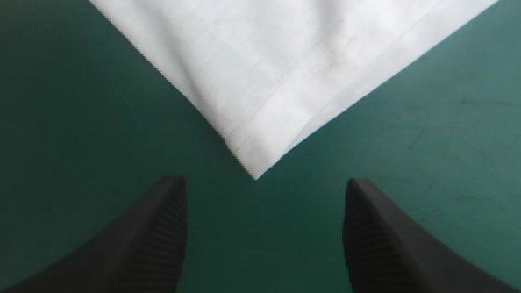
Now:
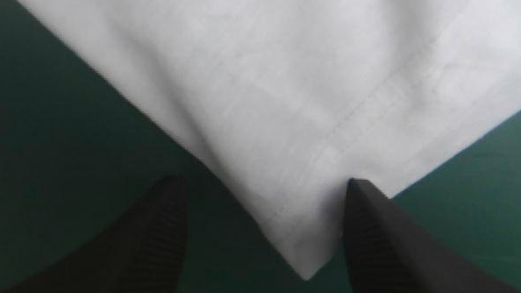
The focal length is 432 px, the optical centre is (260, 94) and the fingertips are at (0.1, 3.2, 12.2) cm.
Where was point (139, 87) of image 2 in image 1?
[149, 40]
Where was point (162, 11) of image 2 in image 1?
out of view
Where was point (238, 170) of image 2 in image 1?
[210, 97]
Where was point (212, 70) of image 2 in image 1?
[199, 30]
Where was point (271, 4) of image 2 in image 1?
out of view
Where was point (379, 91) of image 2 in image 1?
[309, 54]
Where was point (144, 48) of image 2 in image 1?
[154, 13]
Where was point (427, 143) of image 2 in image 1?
[340, 91]
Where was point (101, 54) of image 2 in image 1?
[124, 16]
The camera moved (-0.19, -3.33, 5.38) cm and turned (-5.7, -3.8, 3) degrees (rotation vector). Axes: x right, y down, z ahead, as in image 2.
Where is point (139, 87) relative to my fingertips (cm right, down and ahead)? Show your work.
Match in image 1: (149, 40)
Lens distortion: small
Corrected for the turn = (149, 40) rotated by (5.7, 3.8, -3) degrees = (174, 2)
Disparity in y = 2 - 87 = -85 px
Pixels from centre = 2 - 94 = -92 px
Depth = (focal length × move down - pixels from centre × move ahead) / disparity = (432 × (-3.33) - (-92) × 5.38) / (-85) = (-1438.56 - (-494.96)) / (-85) = -943.6 / (-85) = 11.1 cm
Right of the camera = (x - centre x) × depth / focal length = (139 - 260) × 11.1 / 432 = -3.1 cm
Down from the camera = (y - centre y) × depth / focal length = (87 - 94) × 11.1 / 432 = -0.2 cm
Offset = (right, down, depth) - fingertips = (-3.1, -0.2, 11.1) - (0.1, 3.2, 12.2) = (-3.2, -3.4, -1.1) cm
Would the fingertips close on that exact spot? no
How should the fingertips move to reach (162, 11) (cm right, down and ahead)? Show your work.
Match in image 1: out of view, so can't triangulate
Depth by eye ≈ 11.2 cm
Right of the camera = (x - centre x) × depth / focal length = (162 - 260) × 11.2 / 432 = -2.5 cm
Down from the camera = (y - centre y) × depth / focal length = (11 - 94) × 11.2 / 432 = -2.2 cm
Offset = (right, down, depth) - fingertips = (-2.5, -2.2, 11.2) - (0.1, 3.2, 12.2) = (-2.6, -5.4, -1.0) cm
Would the fingertips close on that exact spot? no
